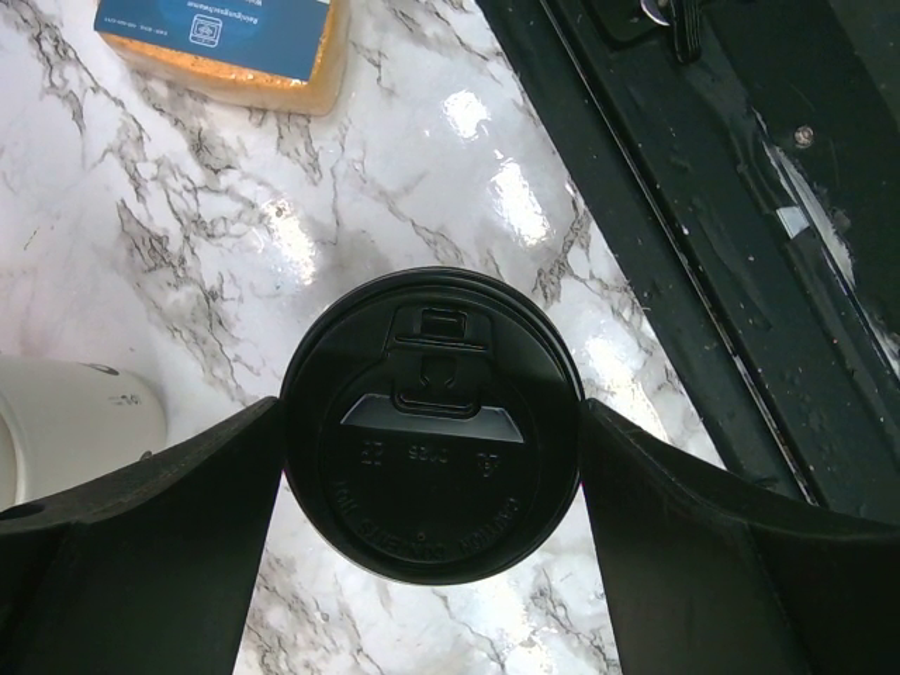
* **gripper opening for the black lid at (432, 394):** 3.0in
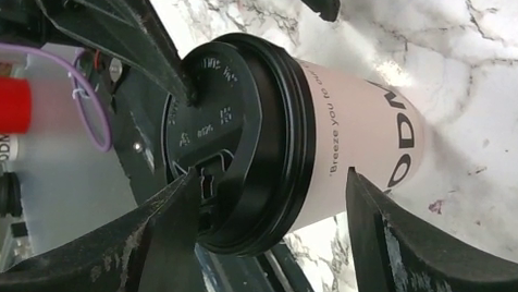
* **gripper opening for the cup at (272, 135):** 4.1in
